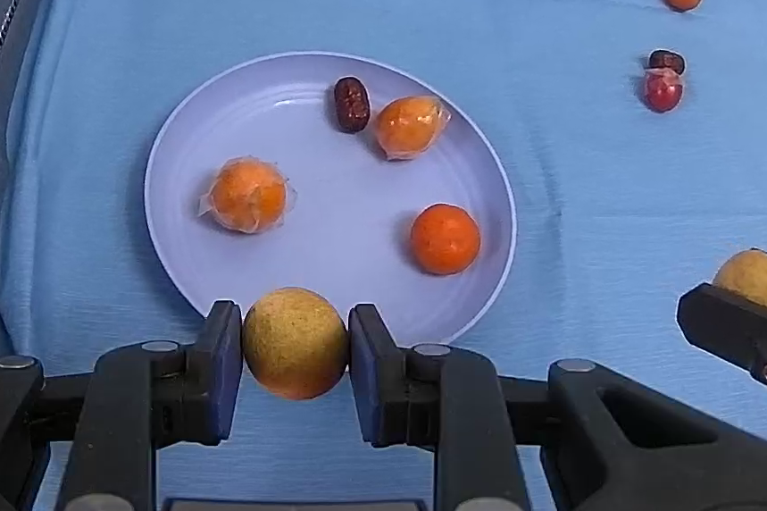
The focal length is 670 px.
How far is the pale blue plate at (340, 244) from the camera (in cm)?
35.5
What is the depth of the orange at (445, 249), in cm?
34.5
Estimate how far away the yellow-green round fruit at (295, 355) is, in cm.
14.5
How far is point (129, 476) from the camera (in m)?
0.067
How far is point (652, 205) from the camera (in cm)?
38.9
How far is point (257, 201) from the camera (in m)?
0.321
